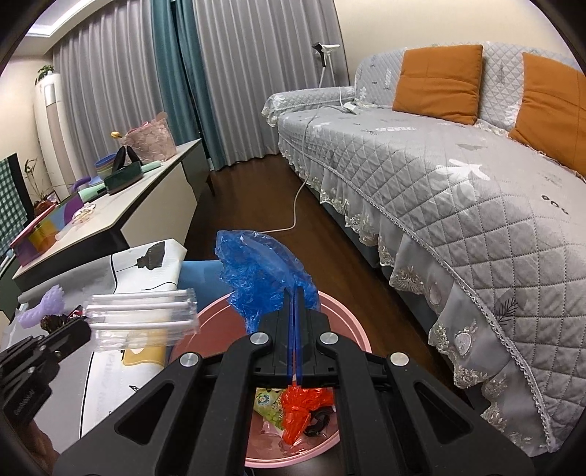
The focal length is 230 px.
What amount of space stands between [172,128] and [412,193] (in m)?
2.11

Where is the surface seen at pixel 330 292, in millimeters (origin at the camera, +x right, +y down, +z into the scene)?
(111, 154, 648)

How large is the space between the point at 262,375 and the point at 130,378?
0.717ft

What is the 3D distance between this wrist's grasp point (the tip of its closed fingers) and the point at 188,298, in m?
0.10

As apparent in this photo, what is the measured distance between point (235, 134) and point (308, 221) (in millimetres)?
1452

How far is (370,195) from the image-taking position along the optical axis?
0.48 meters

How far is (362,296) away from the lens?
609 millimetres

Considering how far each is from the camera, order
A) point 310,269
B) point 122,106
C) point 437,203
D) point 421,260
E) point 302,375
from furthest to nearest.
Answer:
point 122,106 > point 310,269 > point 421,260 > point 437,203 > point 302,375

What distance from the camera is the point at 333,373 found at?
6.5 cm

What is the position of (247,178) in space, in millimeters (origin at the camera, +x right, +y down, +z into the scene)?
(-347, -471, 1651)

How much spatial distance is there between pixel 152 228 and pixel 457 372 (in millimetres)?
688

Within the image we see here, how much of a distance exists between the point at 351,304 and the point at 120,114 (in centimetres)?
245.9

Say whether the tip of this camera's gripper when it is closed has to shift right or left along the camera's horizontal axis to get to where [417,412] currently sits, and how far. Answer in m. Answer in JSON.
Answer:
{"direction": "right", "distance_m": 0.033}

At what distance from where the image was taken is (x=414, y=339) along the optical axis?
456 mm

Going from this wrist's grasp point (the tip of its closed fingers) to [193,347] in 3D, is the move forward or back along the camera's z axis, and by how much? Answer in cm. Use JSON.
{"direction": "forward", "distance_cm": 14.4}

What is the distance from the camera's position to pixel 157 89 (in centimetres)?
144.3

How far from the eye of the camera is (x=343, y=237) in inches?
33.28

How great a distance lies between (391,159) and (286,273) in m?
0.35

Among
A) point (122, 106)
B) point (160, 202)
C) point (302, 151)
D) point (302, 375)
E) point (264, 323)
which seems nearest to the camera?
point (302, 375)

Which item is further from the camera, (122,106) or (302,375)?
(122,106)

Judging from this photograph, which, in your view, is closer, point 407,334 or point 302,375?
point 302,375

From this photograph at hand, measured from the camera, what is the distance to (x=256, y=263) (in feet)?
0.40

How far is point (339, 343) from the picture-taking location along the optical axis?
7.5 cm

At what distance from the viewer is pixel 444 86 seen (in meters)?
0.60

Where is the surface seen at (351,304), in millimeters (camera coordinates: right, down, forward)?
(162, 179, 596)

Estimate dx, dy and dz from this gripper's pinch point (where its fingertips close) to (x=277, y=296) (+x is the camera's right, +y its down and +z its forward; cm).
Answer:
(-1.0, -0.5, -0.8)

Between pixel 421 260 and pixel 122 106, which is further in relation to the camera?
pixel 122 106
